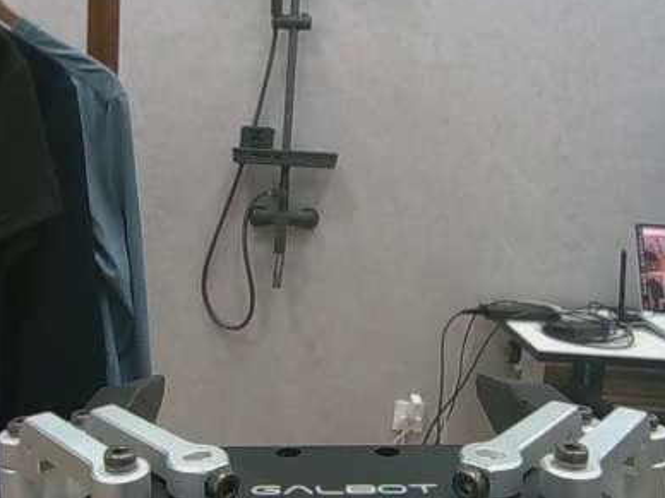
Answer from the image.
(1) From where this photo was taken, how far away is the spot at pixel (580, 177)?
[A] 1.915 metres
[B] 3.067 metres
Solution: A
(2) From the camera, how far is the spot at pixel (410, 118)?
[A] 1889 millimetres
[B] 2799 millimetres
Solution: A
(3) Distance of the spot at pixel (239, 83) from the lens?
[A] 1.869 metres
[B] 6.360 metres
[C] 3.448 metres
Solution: A
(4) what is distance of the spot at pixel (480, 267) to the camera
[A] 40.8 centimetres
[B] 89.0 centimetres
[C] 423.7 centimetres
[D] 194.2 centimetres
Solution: D
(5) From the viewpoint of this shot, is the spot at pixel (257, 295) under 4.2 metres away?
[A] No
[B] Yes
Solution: B
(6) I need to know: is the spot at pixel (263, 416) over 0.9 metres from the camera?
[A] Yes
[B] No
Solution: A
